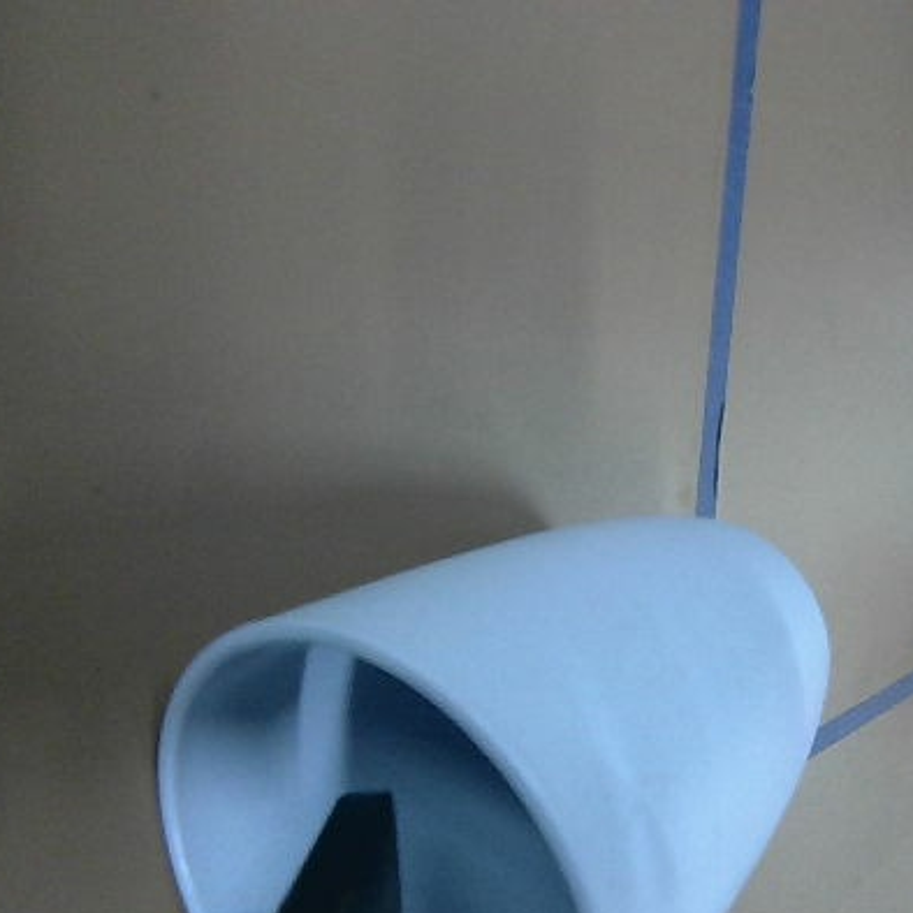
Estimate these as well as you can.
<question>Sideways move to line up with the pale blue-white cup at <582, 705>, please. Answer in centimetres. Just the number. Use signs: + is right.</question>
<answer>-1.6</answer>
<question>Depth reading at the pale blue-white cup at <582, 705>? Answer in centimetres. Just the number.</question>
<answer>14.0</answer>
